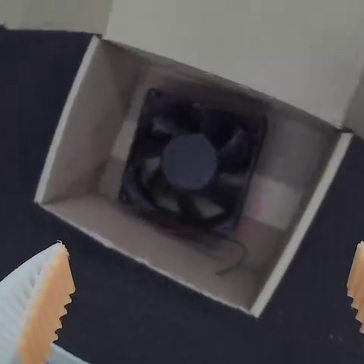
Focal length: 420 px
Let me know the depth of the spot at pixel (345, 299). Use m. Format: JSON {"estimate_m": 0.313}
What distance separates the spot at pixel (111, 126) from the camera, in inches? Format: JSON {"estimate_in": 13.1}
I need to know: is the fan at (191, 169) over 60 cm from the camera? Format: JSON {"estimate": false}
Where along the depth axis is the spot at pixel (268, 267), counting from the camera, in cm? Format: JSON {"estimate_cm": 28.4}
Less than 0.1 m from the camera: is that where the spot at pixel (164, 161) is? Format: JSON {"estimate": false}
